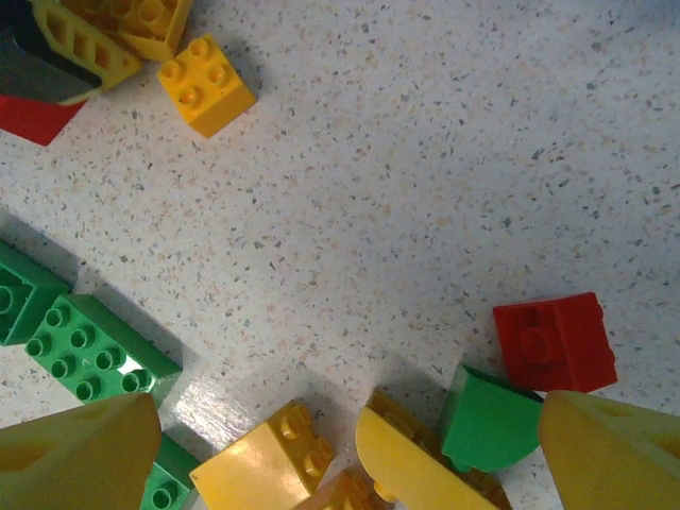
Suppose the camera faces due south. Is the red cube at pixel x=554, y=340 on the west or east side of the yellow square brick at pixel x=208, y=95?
West.

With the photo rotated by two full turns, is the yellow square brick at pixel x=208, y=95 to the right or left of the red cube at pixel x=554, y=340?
Left.

